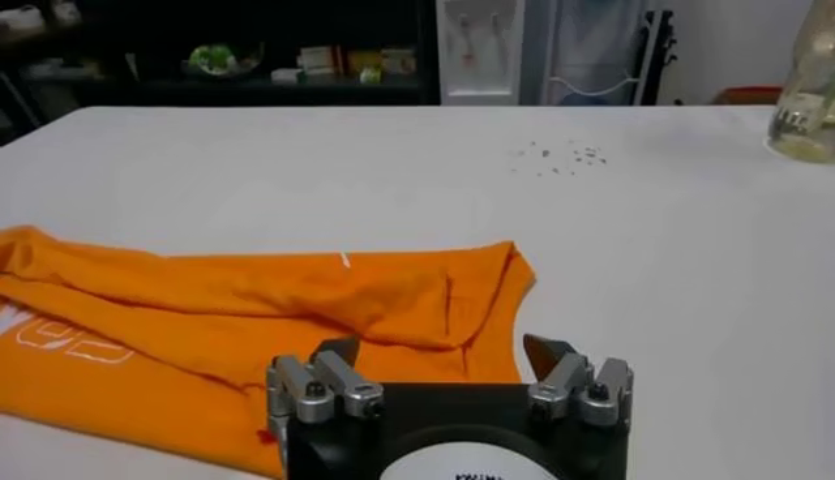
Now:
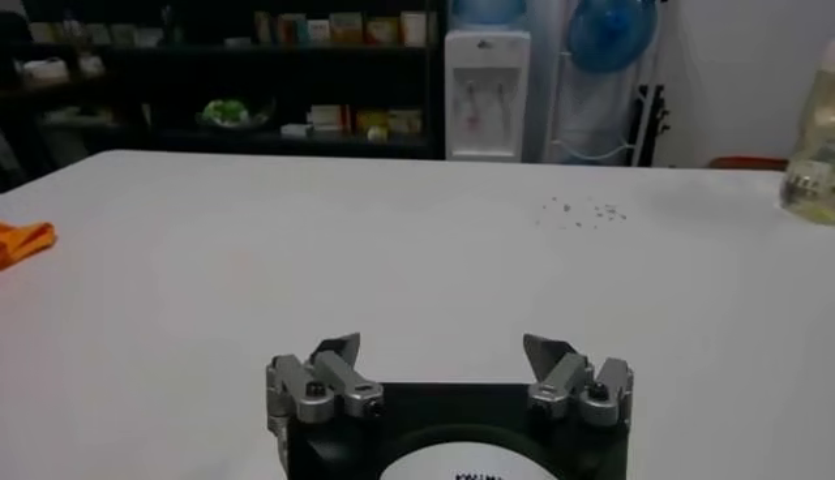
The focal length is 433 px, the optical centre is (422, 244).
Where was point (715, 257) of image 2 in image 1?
[692, 200]
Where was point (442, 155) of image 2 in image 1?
[437, 98]
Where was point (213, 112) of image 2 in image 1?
[199, 59]
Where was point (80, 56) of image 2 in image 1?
[54, 3]
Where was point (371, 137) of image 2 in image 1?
[363, 80]
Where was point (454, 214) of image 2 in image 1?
[432, 163]
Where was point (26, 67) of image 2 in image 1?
[1, 17]
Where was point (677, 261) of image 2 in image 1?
[653, 206]
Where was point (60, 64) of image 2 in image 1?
[35, 13]
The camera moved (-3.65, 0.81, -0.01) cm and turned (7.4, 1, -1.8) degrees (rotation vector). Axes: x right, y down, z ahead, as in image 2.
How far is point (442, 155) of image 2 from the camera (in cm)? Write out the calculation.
Match in image 1: (437, 98)
Lens distortion: small
Without the rotation = (437, 98) rotated by (-7.4, -1, 1.8) degrees = (433, 158)
Disparity in x = 433 - 442 = -9 px, too small to triangulate
Depth by eye ≈ 183.2 cm
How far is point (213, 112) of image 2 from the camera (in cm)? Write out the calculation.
Match in image 1: (199, 59)
Lens distortion: small
Without the rotation = (199, 59) rotated by (-7.4, -1, 1.8) degrees = (205, 114)
Disparity in x = 205 - 213 = -8 px, too small to triangulate
Depth by eye ≈ 195.5 cm
